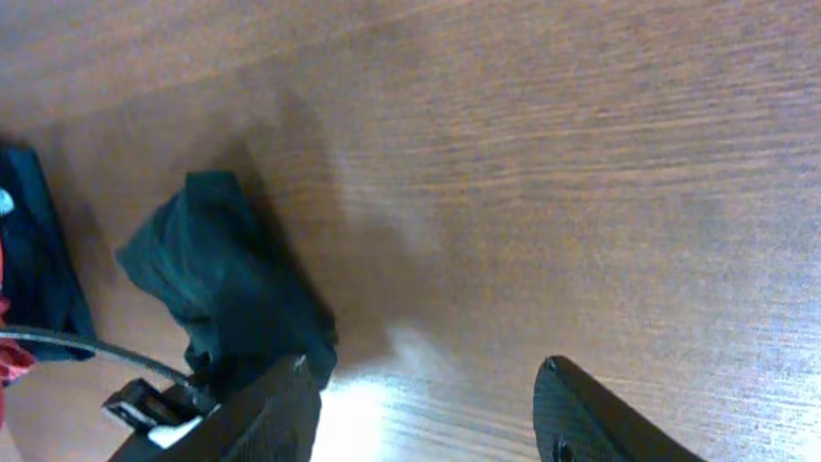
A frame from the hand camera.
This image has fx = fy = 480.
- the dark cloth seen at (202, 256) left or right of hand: Left.
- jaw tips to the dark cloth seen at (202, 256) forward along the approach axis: 207 mm.
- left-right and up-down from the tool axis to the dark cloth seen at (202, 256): Left: 145 mm / down: 53 mm.
